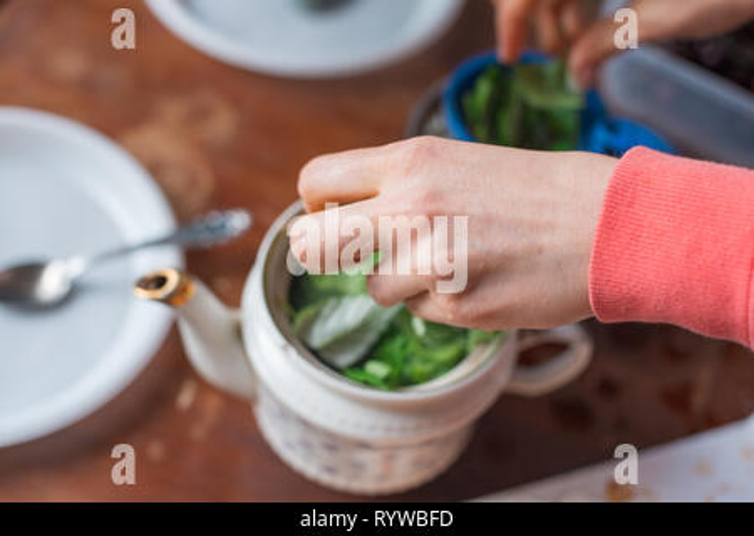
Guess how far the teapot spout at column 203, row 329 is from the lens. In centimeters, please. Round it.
59 centimeters

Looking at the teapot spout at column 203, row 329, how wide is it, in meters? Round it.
0.03 meters

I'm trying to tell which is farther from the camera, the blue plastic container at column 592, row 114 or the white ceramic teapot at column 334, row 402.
the blue plastic container

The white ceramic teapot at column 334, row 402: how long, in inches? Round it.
8 inches

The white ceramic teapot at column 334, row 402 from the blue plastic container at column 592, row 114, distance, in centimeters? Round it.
26 centimeters

